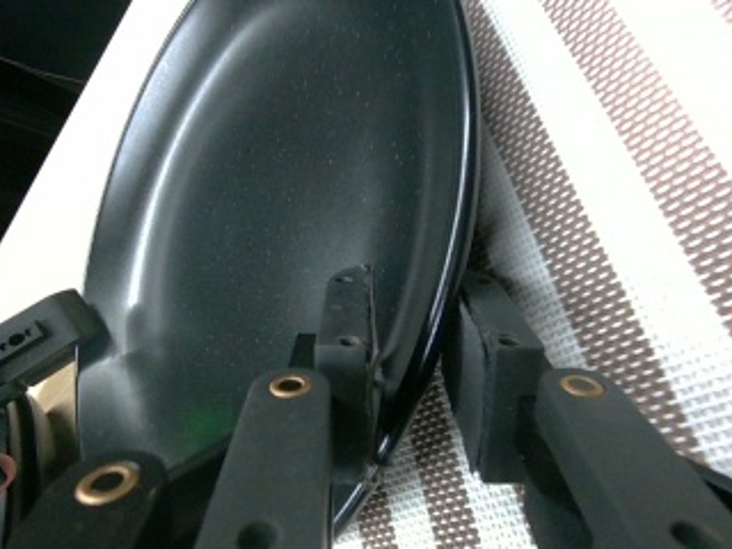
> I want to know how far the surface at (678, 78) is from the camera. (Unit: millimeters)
91 millimeters
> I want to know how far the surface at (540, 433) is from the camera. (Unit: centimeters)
6.3 centimeters
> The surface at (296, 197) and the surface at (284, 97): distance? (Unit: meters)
0.043 meters
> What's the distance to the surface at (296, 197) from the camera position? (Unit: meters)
0.164 meters
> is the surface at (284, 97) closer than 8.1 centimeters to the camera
no
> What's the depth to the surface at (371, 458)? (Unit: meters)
0.075 meters
